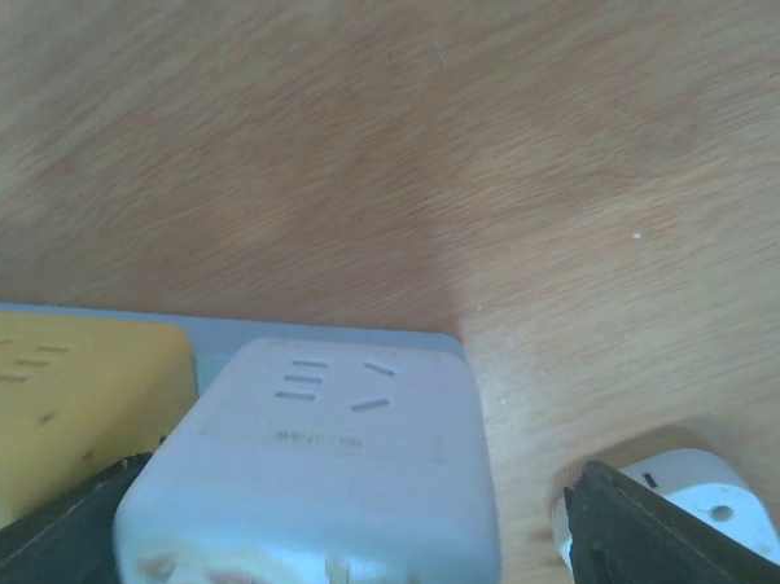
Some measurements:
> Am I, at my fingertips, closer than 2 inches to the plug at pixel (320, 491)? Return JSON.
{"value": true}
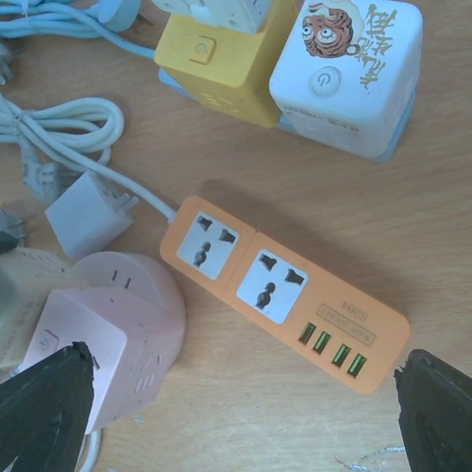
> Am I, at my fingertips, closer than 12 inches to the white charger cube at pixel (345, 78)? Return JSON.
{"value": true}
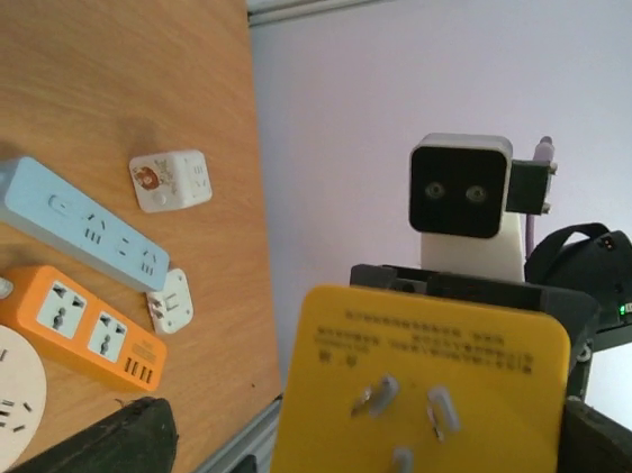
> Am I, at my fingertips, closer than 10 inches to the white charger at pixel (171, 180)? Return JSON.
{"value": false}
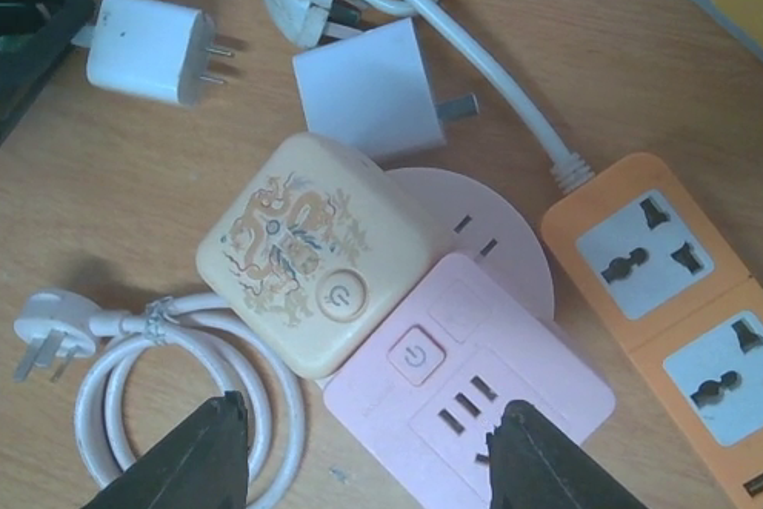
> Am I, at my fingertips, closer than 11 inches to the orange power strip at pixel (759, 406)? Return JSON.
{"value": true}
